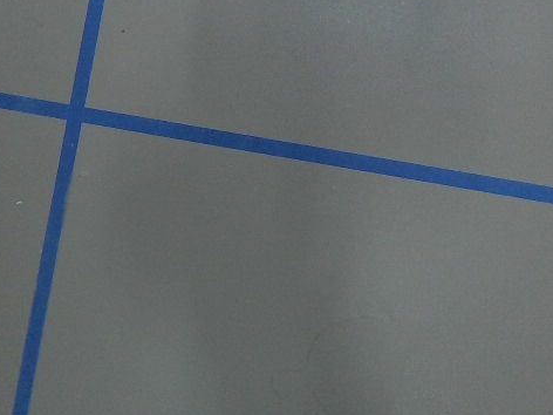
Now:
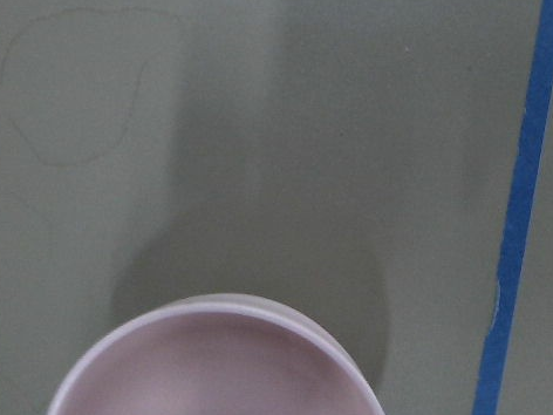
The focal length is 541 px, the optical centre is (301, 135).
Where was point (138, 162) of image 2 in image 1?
out of view
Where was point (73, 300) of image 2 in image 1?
out of view
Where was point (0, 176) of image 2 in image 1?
out of view
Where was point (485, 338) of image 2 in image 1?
out of view
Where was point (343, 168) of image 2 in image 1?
out of view
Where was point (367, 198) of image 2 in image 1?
out of view
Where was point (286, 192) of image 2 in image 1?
out of view
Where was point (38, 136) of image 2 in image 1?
out of view
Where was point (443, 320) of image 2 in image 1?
out of view
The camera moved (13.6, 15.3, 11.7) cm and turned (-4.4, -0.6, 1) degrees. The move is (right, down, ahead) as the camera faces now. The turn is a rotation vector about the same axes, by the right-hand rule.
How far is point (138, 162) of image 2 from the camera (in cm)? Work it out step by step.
Match in image 1: out of view, so can't triangulate
Estimated depth ~ 23.1 cm
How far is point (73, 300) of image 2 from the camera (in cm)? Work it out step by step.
Match in image 1: out of view, so can't triangulate
Estimated depth ~ 23.6 cm
